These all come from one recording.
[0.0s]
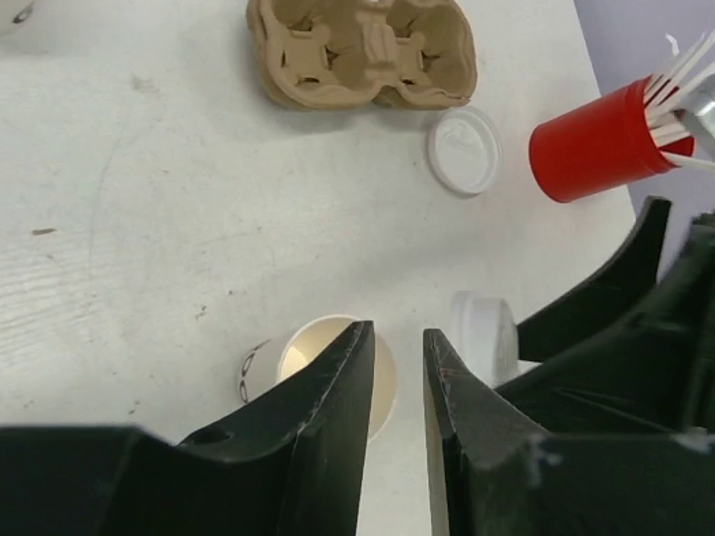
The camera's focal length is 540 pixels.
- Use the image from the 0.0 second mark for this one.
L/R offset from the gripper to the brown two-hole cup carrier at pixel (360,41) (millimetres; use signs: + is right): -46
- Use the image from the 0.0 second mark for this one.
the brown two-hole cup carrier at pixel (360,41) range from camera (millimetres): 448
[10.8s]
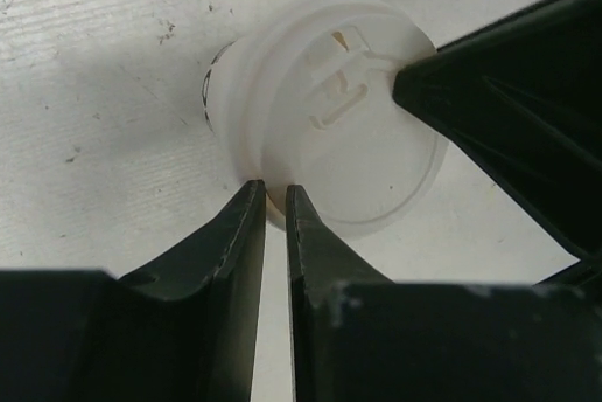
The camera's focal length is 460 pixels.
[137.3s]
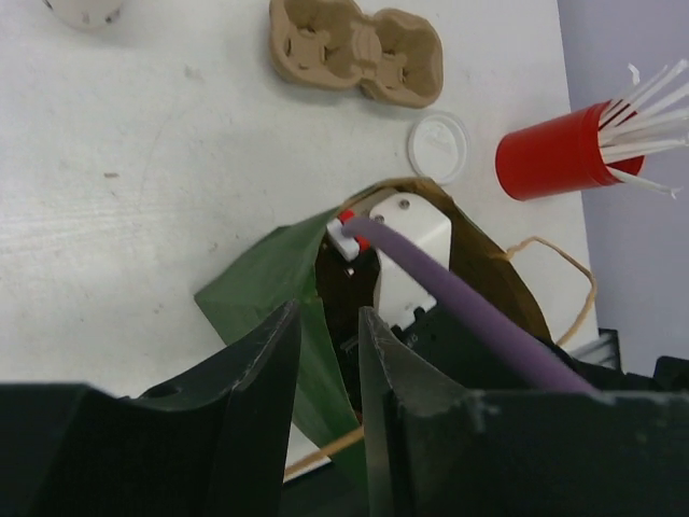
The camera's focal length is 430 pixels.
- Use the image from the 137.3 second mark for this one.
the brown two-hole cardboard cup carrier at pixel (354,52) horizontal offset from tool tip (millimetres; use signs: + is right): +12
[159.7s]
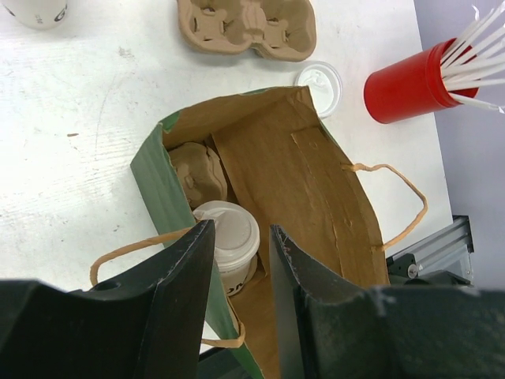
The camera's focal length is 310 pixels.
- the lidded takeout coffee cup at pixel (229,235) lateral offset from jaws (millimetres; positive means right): -21
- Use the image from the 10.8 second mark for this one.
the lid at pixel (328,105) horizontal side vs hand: right
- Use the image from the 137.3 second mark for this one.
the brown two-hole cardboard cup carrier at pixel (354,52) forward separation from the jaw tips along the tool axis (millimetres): 377
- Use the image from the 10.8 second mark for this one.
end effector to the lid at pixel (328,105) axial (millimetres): 21
